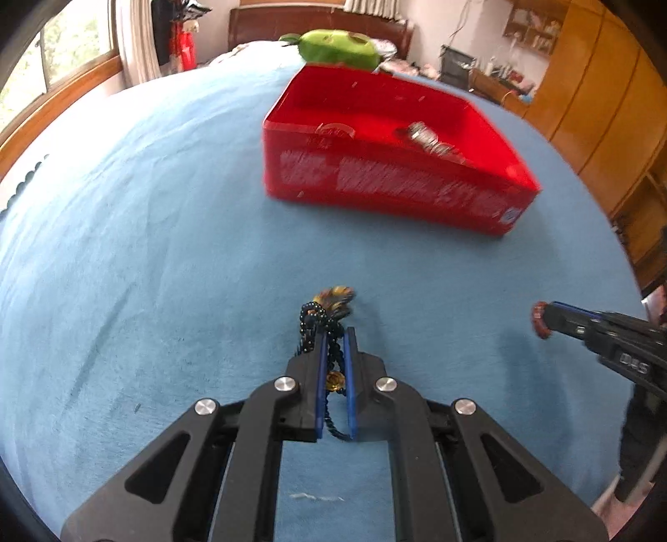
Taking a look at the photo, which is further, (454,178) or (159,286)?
(454,178)

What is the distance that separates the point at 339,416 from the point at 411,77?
747 mm

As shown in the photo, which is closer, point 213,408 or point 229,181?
point 213,408

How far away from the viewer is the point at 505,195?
0.18 metres

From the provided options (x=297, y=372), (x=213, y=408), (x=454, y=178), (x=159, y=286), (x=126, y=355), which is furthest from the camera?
(x=454, y=178)

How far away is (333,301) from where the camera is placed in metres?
0.16

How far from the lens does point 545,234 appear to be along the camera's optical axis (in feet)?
0.83

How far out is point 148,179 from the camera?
0.21 m

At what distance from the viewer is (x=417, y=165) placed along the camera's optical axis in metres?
0.17

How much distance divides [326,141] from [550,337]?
262 millimetres

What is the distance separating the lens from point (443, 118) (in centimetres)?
32.0

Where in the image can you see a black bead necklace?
(323,317)

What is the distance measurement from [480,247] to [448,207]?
0.05 m

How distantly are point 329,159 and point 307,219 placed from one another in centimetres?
5.1

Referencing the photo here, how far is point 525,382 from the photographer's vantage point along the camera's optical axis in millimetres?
152

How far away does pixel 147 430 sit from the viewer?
105mm

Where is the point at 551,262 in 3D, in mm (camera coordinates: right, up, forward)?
(262, 15, 227)

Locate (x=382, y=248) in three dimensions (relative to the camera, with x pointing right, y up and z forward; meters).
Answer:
(0.037, 0.020, 0.196)
